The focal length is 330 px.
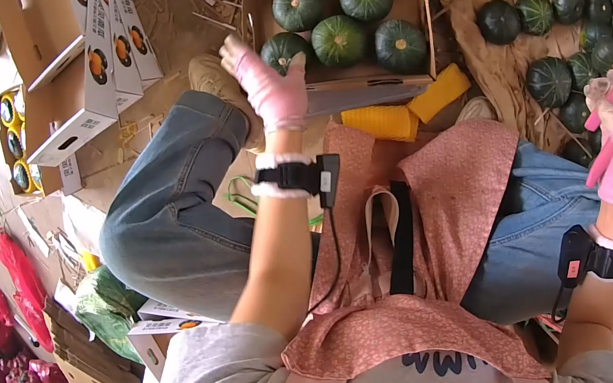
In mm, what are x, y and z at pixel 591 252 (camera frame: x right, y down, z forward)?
(303, 78, 242)

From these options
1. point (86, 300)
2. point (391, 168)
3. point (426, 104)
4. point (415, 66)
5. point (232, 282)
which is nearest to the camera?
point (232, 282)

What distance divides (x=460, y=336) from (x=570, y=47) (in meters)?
0.689

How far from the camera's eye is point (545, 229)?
0.336 metres

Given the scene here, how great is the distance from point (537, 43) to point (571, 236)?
498mm

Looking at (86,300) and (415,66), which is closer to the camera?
(415,66)

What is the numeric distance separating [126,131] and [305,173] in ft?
2.058

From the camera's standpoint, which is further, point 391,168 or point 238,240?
point 391,168

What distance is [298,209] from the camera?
39.4cm

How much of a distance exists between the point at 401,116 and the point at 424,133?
0.073 metres

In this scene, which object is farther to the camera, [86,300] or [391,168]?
[86,300]

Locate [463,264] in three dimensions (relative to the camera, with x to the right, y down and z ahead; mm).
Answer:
(209, 103, 392)

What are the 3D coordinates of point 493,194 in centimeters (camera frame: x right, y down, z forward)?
(28.6, 1.2, 43.9)

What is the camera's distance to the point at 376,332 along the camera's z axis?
239 mm

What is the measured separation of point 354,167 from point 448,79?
267 millimetres

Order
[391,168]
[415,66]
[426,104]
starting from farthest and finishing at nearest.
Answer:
[391,168] → [426,104] → [415,66]

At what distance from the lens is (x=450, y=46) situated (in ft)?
1.872

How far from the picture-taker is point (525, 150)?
1.537 feet

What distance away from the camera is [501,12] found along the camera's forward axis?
462mm

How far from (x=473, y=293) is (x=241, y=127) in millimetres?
482

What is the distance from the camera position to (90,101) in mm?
460

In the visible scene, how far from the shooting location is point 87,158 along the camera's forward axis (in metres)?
0.832

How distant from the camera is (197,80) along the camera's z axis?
0.636m
